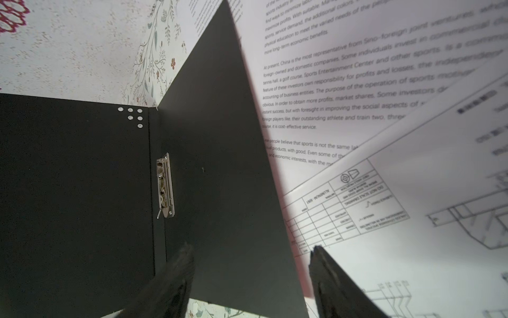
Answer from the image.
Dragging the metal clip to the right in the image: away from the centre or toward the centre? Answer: toward the centre
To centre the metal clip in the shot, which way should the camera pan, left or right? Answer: left
